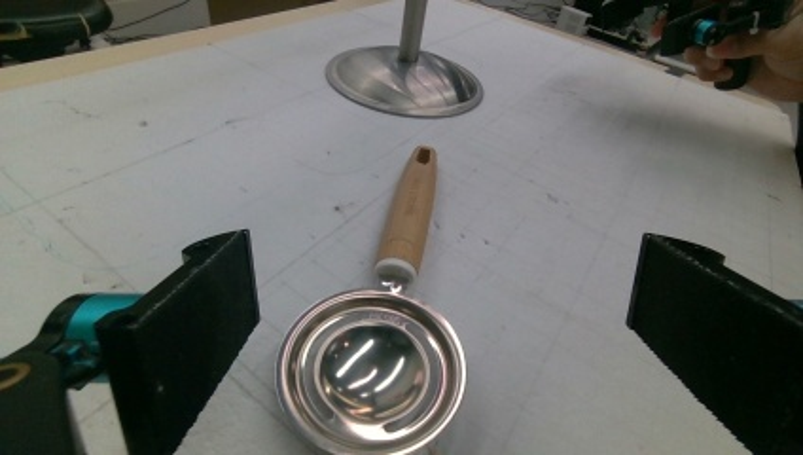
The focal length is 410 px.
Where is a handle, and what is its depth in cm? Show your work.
Position in the image: (402, 243)
Edges: (390, 209), (429, 219)
Size in the image = sqrt((429 - 390)**2 + (219 - 209)**2) = 40 px
Physical size ~ 2.1 cm
Depth = focal length * physical size / size in the image = 410 * 2.1 / 40 = 21.5 cm
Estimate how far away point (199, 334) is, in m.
0.072
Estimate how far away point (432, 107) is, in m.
0.348
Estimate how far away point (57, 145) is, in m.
0.247
